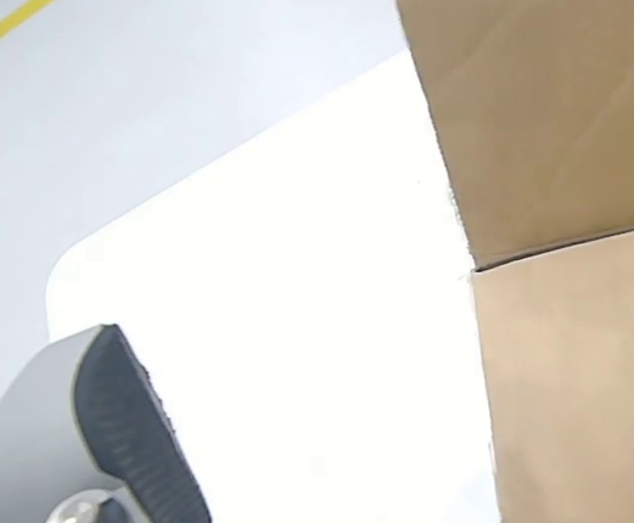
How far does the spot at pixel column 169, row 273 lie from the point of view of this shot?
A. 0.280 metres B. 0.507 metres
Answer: B
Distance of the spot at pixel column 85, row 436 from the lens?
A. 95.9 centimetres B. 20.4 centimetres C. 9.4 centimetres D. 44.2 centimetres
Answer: C
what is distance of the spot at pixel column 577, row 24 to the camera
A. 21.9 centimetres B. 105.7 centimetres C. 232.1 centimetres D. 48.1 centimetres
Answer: A
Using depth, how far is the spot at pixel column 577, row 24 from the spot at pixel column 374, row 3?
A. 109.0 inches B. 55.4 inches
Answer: B
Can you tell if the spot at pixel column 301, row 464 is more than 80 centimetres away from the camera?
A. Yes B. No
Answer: B
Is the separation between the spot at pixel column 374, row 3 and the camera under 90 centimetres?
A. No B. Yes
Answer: A
